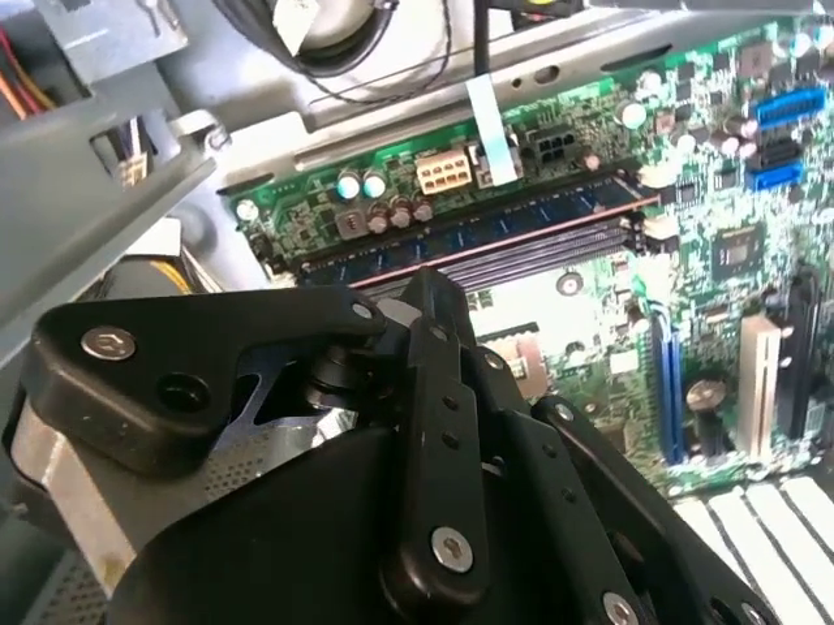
grip width for the small square chip at (739, 246): 1 inch.
